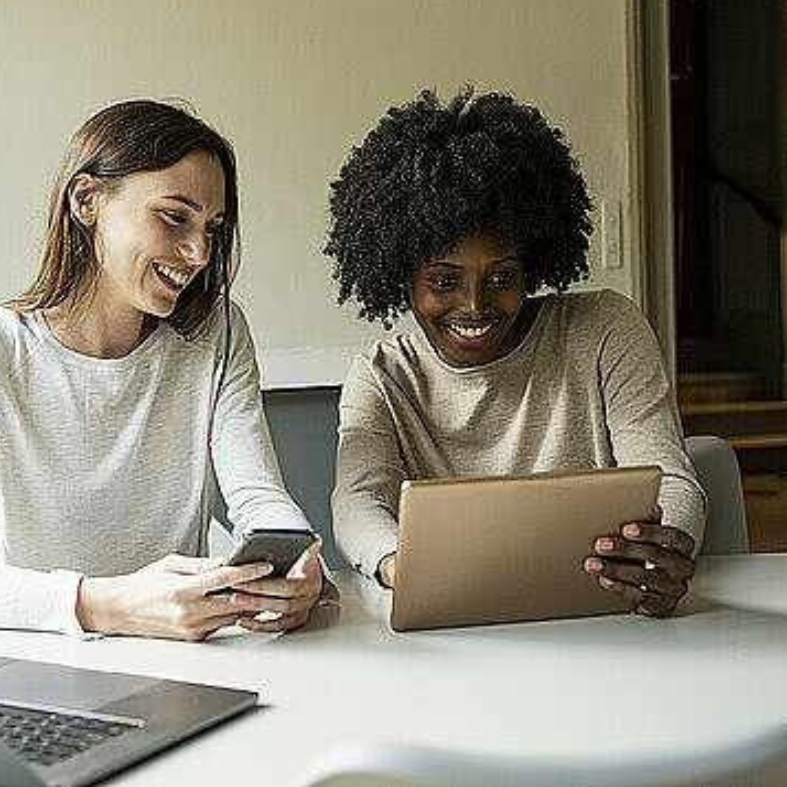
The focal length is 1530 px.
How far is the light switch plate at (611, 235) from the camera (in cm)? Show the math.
Edge pixels: (611, 201), (611, 270)
Actual size ≈ 15.7 cm
Size in pixels = 270 - 201 = 69 px
Depth = focal length · actual size / size in pixels = 1530 · 15.7 / 69 = 348.1 cm
